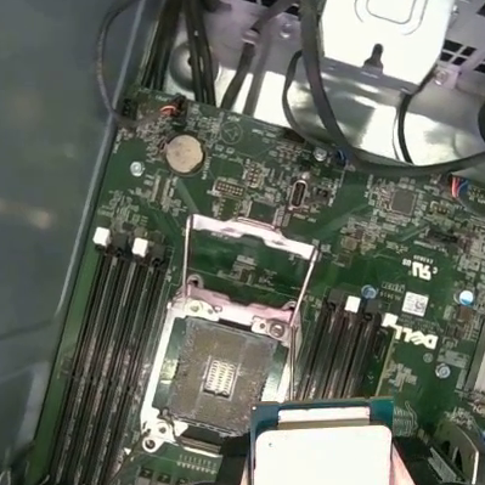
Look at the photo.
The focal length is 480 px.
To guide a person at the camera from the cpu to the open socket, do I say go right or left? Left
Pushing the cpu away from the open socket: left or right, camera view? Right
